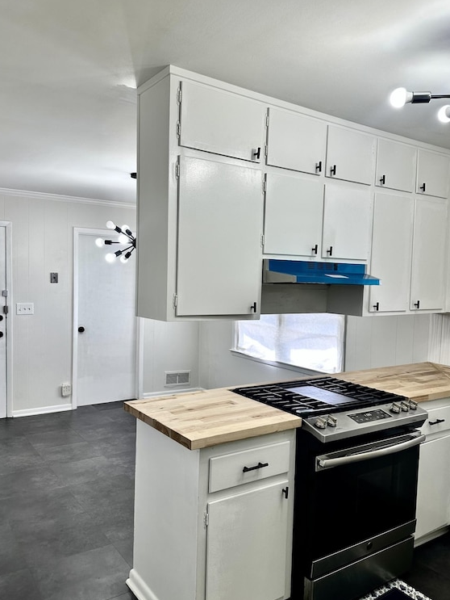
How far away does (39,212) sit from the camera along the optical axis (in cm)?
517

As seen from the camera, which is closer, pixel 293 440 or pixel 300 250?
pixel 293 440

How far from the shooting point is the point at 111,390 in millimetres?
5823

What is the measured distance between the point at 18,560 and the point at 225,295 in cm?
185

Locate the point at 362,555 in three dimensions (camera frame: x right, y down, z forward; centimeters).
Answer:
(66, 123, 224)

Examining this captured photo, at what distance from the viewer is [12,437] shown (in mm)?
4479

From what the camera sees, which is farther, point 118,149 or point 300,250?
point 118,149

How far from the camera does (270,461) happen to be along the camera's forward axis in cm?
202

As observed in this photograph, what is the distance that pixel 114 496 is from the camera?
10.8 ft

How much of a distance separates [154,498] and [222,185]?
1.52 meters

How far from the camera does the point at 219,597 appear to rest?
1.89 metres

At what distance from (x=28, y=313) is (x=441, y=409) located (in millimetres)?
4240

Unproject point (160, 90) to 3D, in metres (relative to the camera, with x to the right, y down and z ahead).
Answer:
(-0.30, -0.98, 2.20)

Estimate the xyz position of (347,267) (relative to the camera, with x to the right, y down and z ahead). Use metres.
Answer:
(0.71, -0.18, 2.70)

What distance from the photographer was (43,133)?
121 inches

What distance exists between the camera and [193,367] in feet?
20.7

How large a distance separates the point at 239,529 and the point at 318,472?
42cm

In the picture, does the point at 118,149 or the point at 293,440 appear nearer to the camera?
the point at 293,440

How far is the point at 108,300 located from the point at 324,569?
14.0 ft

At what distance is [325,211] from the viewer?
107 inches

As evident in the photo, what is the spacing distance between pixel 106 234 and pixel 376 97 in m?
3.90

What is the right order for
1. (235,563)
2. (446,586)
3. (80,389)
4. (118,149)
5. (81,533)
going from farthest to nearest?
(80,389) → (118,149) → (81,533) → (446,586) → (235,563)

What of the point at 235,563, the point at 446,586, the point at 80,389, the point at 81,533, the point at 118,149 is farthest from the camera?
the point at 80,389
